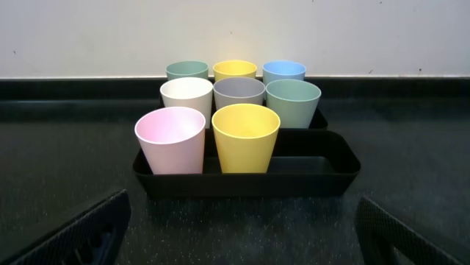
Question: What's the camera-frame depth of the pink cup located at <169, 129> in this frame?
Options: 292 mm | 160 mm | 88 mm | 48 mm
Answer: 292 mm

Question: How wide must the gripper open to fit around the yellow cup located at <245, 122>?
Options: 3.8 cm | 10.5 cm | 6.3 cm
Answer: 6.3 cm

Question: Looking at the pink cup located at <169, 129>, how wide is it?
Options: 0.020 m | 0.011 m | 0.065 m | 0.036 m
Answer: 0.065 m

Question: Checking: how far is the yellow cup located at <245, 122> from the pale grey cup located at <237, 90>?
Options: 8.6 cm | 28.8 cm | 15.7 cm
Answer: 8.6 cm

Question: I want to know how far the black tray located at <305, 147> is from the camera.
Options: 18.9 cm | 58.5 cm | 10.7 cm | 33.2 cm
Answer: 33.2 cm

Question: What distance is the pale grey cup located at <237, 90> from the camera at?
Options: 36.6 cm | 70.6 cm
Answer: 36.6 cm

